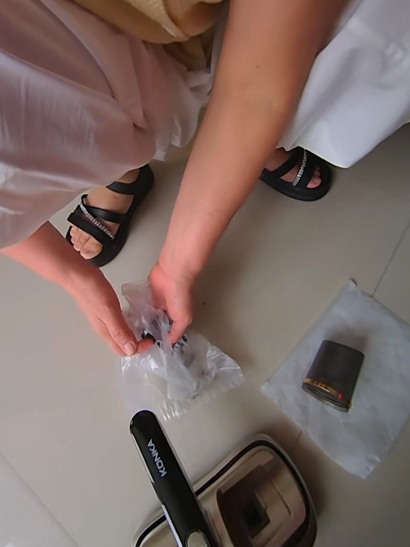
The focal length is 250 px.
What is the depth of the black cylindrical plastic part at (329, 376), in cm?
37.5
